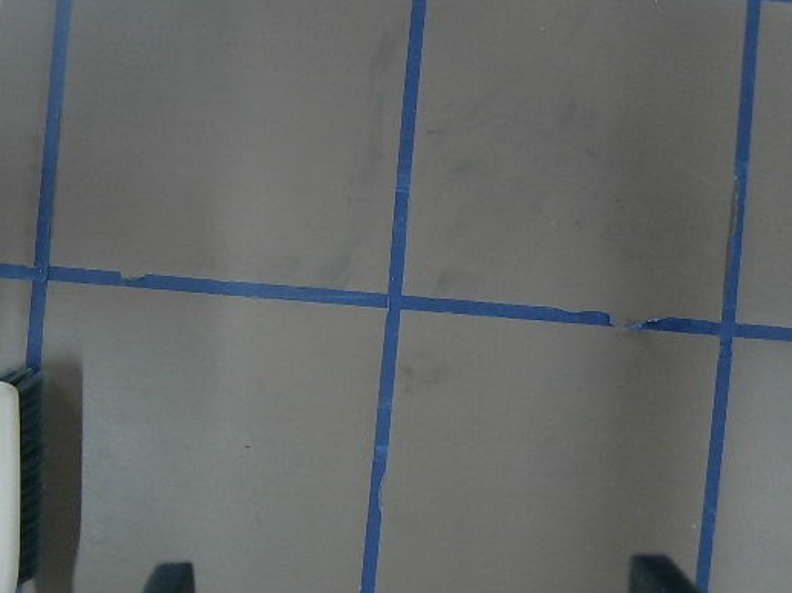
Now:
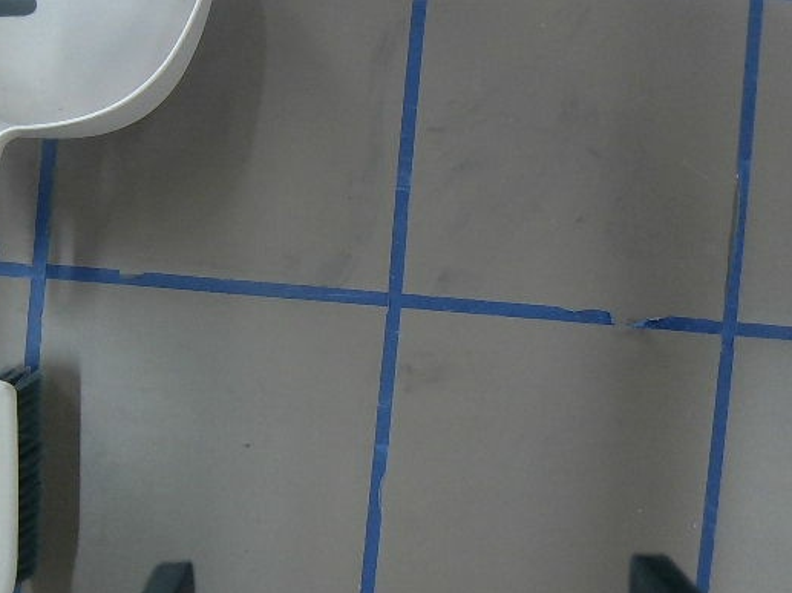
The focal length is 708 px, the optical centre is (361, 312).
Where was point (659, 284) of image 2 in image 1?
[658, 285]
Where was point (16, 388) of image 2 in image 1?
[18, 389]
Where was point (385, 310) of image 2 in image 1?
[384, 311]
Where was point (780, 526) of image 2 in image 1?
[779, 526]
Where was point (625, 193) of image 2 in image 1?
[624, 195]
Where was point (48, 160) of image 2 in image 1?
[49, 163]
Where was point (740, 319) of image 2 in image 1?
[738, 320]
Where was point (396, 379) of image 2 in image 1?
[395, 380]
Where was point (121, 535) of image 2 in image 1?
[122, 536]
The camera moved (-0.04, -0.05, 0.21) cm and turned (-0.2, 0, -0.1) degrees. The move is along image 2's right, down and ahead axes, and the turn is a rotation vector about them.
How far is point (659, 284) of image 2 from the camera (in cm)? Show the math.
In image 1: (658, 285)
Lens distortion: small
Without the rotation = (658, 285) rotated by (0.2, 0, 0.1) degrees = (658, 283)
Shift in x = 658 - 659 = -1 px, too small to triangulate
Depth by eye ≈ 49.7 cm
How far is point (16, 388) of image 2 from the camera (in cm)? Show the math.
In image 1: (18, 389)
Lens distortion: small
Without the rotation = (18, 389) rotated by (0.2, 0, 0.1) degrees = (18, 386)
Shift in x = 18 - 16 = 2 px, too small to triangulate
Depth by eye ≈ 46.3 cm
